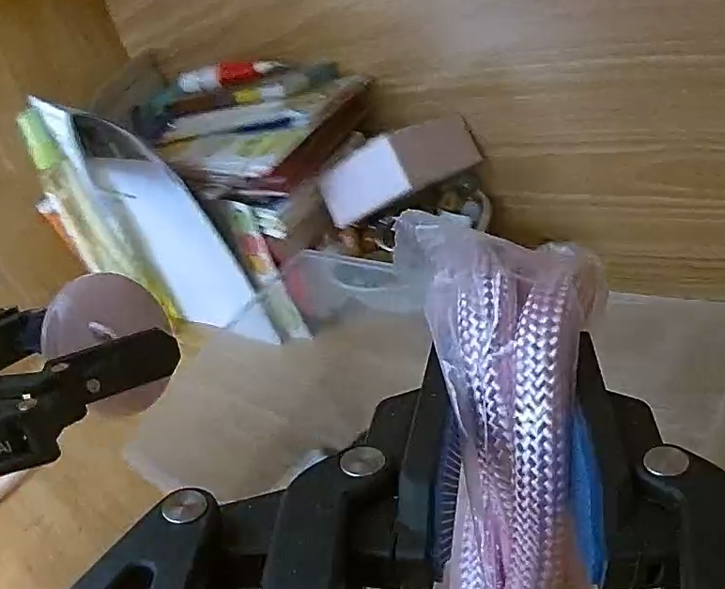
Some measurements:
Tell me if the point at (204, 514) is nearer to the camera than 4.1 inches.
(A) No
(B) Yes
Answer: B
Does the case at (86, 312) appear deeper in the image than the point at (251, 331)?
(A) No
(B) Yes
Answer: A
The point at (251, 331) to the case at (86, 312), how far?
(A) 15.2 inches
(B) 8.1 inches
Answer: B
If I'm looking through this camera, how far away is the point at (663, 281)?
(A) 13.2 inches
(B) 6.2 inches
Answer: A
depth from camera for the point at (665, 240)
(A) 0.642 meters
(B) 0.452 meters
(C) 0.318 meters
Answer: C
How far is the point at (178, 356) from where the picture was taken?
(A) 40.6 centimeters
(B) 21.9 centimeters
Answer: B
